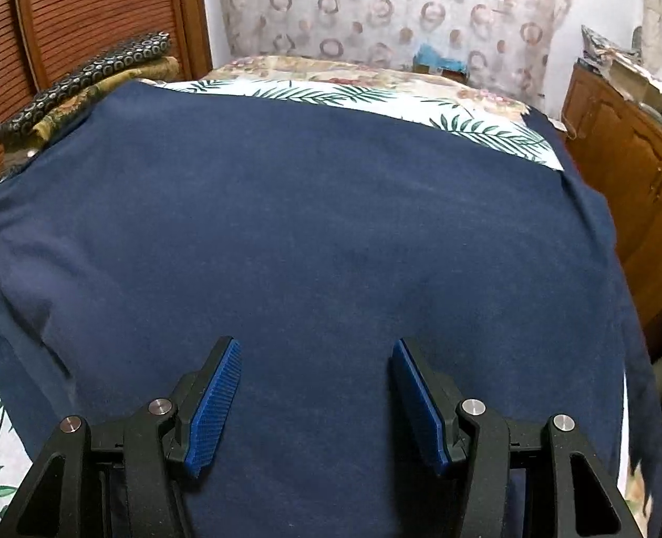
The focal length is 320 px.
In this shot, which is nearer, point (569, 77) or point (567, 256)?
point (567, 256)

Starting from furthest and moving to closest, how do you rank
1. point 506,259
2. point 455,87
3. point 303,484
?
point 455,87 > point 506,259 > point 303,484

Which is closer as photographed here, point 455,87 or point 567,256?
point 567,256

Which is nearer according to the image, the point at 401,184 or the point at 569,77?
the point at 401,184

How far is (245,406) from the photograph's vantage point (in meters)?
0.11

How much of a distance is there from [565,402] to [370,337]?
0.09 meters

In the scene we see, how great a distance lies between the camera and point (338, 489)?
8.9cm

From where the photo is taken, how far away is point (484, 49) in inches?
56.93

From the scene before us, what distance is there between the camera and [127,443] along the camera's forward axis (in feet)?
0.20

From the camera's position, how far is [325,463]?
9.6 centimetres

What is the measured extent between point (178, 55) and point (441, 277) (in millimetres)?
1378

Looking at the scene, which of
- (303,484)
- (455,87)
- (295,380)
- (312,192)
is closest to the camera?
(303,484)

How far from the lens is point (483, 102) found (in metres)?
1.02

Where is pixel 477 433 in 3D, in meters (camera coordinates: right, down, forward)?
(0.037, 0.041, 0.068)

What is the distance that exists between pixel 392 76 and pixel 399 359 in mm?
1331

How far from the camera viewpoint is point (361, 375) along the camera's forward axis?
0.11 metres

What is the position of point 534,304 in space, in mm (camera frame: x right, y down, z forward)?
(92, 16, 127)

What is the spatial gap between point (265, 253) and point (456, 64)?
6.325ft

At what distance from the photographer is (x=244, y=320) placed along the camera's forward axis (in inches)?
5.14

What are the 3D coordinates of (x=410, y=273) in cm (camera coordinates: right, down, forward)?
(3.4, 0.2, 13.8)

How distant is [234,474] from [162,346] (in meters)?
0.06

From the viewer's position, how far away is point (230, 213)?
0.538ft

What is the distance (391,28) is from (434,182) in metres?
1.95
